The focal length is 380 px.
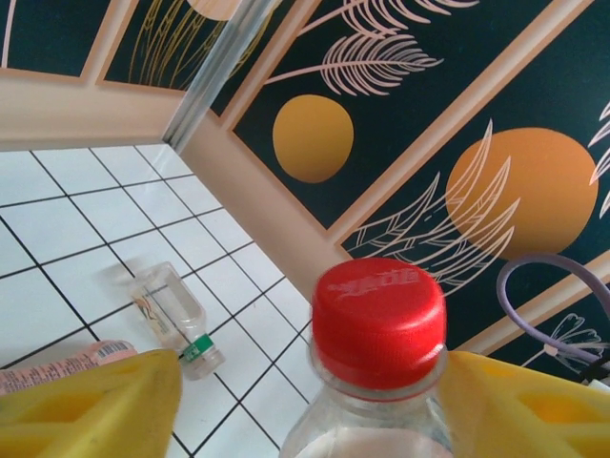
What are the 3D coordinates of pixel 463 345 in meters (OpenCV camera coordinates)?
(0.317, 0.227, 0.741)

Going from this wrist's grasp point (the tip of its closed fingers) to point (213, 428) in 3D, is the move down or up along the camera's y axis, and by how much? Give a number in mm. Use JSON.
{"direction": "down", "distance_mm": 216}

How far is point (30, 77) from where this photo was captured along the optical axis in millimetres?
537

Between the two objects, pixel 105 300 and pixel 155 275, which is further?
pixel 155 275

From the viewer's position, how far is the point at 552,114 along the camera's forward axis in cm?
59.1

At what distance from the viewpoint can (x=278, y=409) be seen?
1.823 feet

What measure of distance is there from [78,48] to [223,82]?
311mm

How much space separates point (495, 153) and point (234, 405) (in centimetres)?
57.5

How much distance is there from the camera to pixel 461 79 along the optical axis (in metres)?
0.632

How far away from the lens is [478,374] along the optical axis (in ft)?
0.249

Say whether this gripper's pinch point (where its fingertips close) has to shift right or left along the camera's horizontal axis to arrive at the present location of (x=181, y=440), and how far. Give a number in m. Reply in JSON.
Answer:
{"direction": "left", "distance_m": 0.145}

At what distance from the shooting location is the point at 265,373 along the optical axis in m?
0.586

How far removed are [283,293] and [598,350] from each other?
562mm

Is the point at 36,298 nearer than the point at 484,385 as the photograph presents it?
No

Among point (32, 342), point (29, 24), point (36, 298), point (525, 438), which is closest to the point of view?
point (525, 438)

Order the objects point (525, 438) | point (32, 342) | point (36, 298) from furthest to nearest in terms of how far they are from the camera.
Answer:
1. point (36, 298)
2. point (32, 342)
3. point (525, 438)

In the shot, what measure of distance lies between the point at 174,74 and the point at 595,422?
0.827 m

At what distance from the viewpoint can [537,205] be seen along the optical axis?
63.1 cm

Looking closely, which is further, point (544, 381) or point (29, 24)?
point (29, 24)

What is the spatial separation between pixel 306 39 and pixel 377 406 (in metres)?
0.760

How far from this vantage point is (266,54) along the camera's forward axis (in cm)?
76.6

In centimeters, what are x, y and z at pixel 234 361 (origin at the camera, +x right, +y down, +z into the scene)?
(-10.3, 19.5, 56.6)

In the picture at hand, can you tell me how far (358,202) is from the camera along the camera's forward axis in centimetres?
76.1

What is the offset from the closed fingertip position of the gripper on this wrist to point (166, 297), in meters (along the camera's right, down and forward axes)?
(-0.189, 0.056, 0.422)

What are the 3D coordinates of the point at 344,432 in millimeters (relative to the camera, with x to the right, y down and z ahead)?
(10, 49, 91)

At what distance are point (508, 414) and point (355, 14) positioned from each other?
0.747m

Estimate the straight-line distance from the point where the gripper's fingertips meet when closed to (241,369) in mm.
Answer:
509
